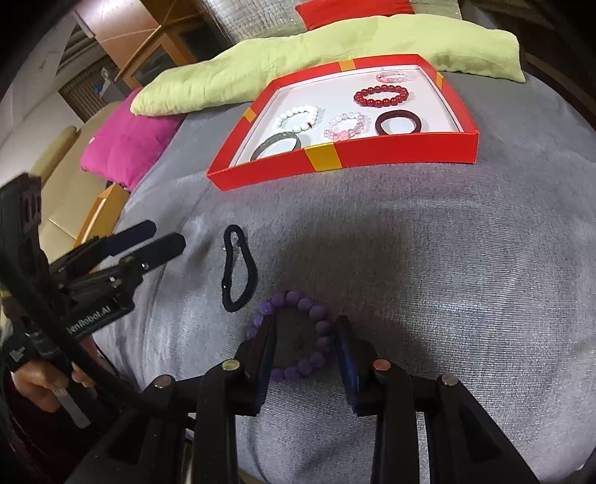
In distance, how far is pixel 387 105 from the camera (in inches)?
7.71

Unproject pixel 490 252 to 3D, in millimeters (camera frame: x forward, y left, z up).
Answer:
(106, -116, 6)

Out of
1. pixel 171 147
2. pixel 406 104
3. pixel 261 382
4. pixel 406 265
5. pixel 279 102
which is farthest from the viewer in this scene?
pixel 171 147

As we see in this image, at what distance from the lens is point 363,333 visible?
119 mm

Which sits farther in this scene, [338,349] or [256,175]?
[256,175]

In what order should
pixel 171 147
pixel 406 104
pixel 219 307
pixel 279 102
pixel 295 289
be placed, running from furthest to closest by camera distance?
pixel 171 147, pixel 279 102, pixel 406 104, pixel 219 307, pixel 295 289

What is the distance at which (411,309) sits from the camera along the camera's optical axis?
0.115 metres

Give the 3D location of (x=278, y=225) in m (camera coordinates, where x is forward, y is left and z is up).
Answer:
(0.180, 0.019, 0.029)

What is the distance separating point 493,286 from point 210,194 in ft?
0.940

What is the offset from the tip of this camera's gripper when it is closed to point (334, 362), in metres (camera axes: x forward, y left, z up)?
(-0.010, -0.017, -0.020)

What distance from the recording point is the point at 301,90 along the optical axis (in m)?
0.302

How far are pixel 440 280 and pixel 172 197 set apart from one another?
35.0 centimetres

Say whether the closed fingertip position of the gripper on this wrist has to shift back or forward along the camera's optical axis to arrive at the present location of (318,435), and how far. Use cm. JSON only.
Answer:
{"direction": "back", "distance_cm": 2.6}

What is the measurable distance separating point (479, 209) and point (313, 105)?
24.7 cm

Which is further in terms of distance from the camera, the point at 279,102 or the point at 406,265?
the point at 279,102

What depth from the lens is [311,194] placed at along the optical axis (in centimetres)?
18.2

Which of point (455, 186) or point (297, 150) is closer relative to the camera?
point (455, 186)

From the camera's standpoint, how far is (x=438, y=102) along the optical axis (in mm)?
175

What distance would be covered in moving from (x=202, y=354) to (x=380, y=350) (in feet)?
0.431

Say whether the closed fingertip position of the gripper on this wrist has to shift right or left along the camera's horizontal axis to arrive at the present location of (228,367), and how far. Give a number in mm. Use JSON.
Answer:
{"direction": "left", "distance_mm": 28}

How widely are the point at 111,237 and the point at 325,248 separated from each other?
18.9 cm

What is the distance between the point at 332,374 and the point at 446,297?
78mm

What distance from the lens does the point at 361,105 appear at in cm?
21.4

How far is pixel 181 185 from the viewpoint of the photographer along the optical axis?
307 mm

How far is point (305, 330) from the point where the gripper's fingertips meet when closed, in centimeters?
0.6

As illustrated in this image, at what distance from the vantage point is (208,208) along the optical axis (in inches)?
9.40

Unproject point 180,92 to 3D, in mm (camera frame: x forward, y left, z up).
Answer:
(349, 268, 375)
